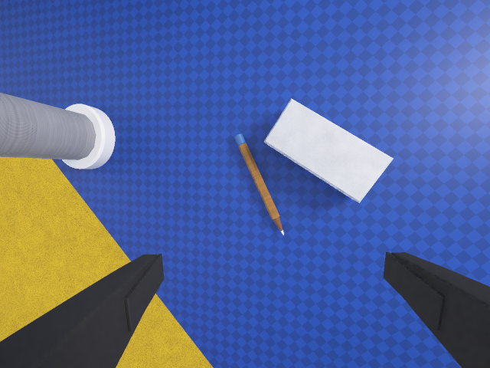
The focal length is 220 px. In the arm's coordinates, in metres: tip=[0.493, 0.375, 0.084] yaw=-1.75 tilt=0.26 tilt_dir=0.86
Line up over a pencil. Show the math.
Pencil: pixel (259, 180)
Where the gripper would land: (290, 204)
Offset right in the image ≈ -0.036 m
Offset up in the image ≈ 0.028 m
Image right, in the arm's axes = (cos(yaw), sin(yaw)) = (cos(-1.75), sin(-1.75)) = (-0.178, -0.984)
Image up, in the arm's axes = (-sin(yaw), cos(yaw)) = (0.984, -0.178)
Move = offset right × image right + offset up × image up = -0.036 × (-0.178, -0.984) + 0.028 × (0.984, -0.178) = (0.034, 0.030) m
New position = tip + move = (0.493, 0.375) + (0.034, 0.030) = (0.527, 0.405) m
Distance to move = √(0.034² + 0.030²) = 0.045 m
Lined up before the move (within 0.02 m)? 0.045 ≥ 0.02, so no
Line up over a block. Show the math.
Block: pixel (327, 150)
Where the gripper would land: (290, 204)
Offset right in the image ≈ 0.037 m
Offset up in the image ≈ 0.059 m
Image right, in the arm's axes = (cos(yaw), sin(yaw)) = (cos(-1.75), sin(-1.75)) = (-0.178, -0.984)
Image up, in the arm's axes = (-sin(yaw), cos(yaw)) = (0.984, -0.178)
Move = offset right × image right + offset up × image up = 0.037 × (-0.178, -0.984) + 0.059 × (0.984, -0.178) = (0.051, -0.047) m
New position = tip + move = (0.493, 0.375) + (0.051, -0.047) = (0.544, 0.328) m
Distance to move = √(0.051² + (-0.047)²) = 0.069 m
Lined up before the move (within 0.02 m)? 0.069 ≥ 0.02, so no
